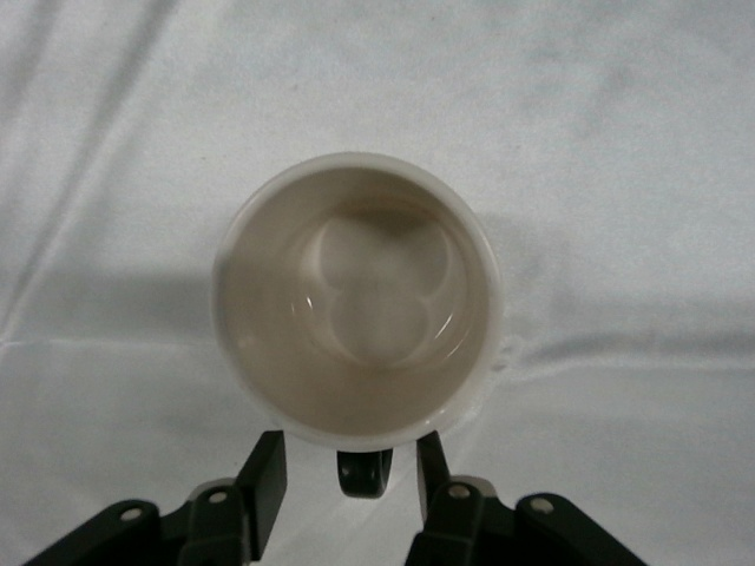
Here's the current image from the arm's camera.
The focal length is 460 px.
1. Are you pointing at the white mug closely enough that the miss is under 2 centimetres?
No
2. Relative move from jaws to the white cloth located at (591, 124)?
Right 11.0 centimetres, up 12.8 centimetres, forward 6.2 centimetres
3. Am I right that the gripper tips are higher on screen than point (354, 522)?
Yes
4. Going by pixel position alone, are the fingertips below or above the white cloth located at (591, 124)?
Below
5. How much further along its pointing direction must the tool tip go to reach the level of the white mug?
6.7 centimetres
